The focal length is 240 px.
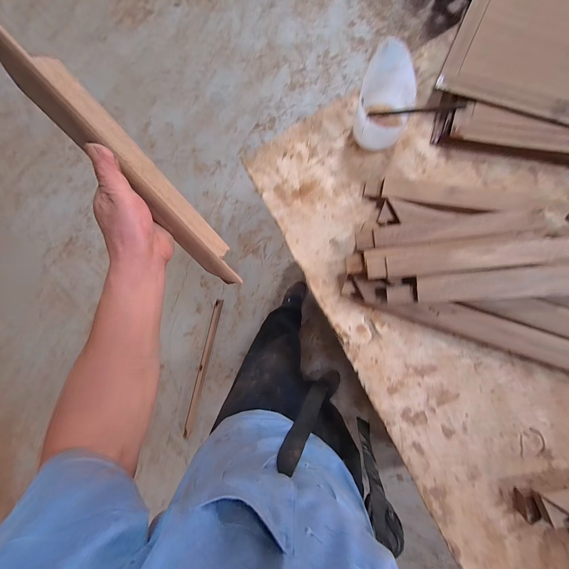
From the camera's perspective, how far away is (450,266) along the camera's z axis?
0.400m

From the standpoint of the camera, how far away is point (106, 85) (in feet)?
4.658

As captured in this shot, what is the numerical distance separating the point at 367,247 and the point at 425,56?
39.9cm

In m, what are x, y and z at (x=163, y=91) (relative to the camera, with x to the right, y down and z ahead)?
(-0.676, -1.073, 1.359)

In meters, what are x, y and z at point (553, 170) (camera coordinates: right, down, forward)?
(0.488, -0.206, 0.443)

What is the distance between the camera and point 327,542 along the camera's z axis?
0.718ft

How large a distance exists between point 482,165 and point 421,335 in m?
0.342

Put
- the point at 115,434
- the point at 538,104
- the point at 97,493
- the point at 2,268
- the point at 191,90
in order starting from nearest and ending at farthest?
the point at 97,493 → the point at 115,434 → the point at 538,104 → the point at 191,90 → the point at 2,268

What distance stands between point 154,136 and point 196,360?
4.134ft

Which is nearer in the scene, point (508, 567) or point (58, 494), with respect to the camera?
point (58, 494)

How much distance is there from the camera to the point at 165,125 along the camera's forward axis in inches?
53.90

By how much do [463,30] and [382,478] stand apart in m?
1.565

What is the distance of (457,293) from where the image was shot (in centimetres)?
41.6

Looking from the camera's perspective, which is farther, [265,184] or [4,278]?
[4,278]

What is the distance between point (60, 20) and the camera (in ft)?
4.843

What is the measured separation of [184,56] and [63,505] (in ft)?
6.107

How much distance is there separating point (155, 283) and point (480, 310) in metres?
0.514

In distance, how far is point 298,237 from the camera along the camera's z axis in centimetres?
50.1

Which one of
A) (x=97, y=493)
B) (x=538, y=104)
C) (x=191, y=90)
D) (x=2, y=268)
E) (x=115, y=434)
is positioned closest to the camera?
(x=97, y=493)

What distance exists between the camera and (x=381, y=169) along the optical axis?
0.486m

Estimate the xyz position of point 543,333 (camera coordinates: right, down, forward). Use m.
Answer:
(0.450, 0.085, 0.425)

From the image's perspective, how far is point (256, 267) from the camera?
126.4cm

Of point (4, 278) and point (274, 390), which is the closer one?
point (274, 390)
